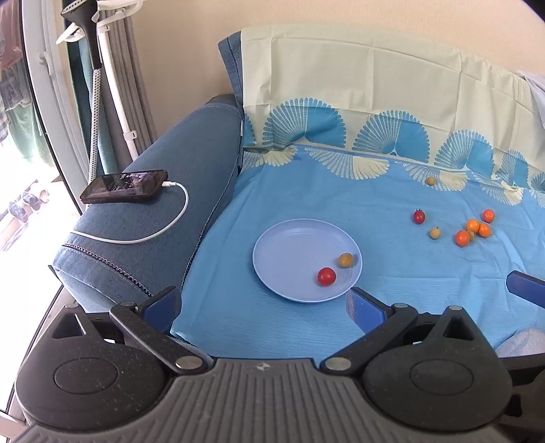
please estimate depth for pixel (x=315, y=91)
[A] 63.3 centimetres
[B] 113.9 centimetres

[A]

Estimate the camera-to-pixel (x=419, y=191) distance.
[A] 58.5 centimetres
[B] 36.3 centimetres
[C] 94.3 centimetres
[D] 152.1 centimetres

[A]

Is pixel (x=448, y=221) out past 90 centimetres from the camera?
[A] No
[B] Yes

[A]

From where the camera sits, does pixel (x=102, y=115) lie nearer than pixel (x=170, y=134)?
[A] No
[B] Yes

[A]

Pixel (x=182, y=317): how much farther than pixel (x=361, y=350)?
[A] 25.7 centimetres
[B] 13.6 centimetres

[A]

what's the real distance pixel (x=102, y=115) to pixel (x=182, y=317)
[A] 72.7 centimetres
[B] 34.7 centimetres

[A]

